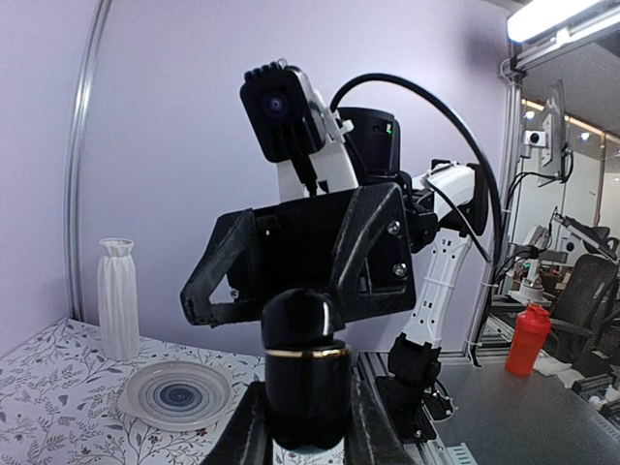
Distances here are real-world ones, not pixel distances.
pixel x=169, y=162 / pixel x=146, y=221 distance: 14.4 cm
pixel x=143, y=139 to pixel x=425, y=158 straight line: 62.8 cm
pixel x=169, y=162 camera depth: 67.3 cm
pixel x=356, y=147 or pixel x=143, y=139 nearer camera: pixel x=356, y=147
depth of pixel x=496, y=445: 41.3 cm
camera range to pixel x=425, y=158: 68.0 cm
